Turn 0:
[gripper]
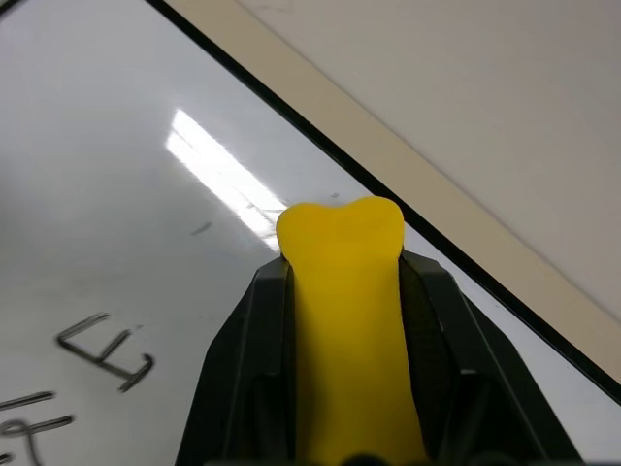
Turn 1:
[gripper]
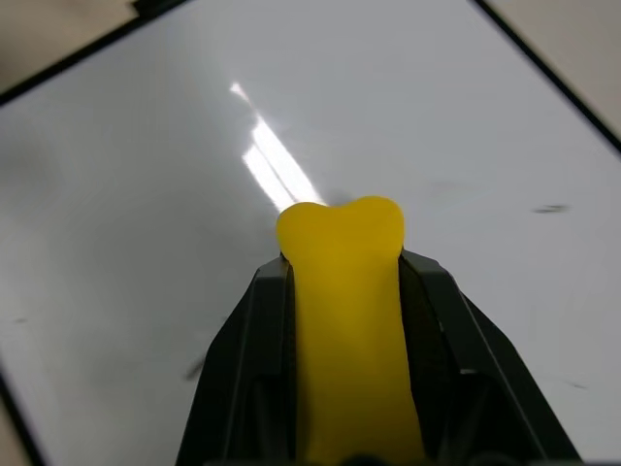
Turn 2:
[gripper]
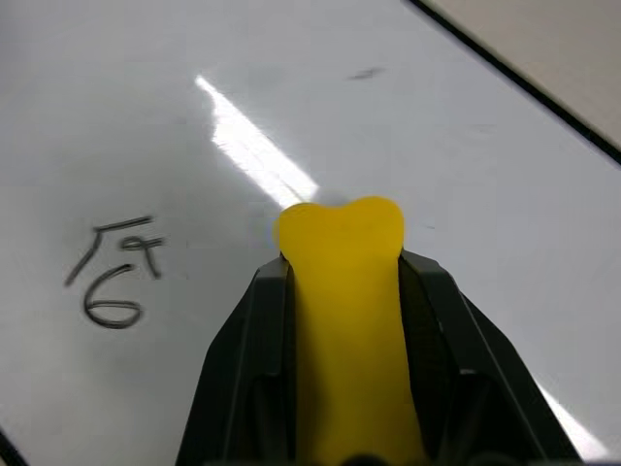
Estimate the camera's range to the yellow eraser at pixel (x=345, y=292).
3 inches.
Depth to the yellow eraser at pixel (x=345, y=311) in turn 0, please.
3 inches.
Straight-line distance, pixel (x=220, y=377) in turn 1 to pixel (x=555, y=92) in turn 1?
6 inches.
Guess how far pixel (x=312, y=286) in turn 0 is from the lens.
4 inches.
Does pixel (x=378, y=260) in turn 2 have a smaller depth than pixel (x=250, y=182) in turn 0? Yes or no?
Yes.
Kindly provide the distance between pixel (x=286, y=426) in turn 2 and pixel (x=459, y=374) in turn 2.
1 inch.
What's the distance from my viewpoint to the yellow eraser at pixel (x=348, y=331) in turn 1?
3 inches.
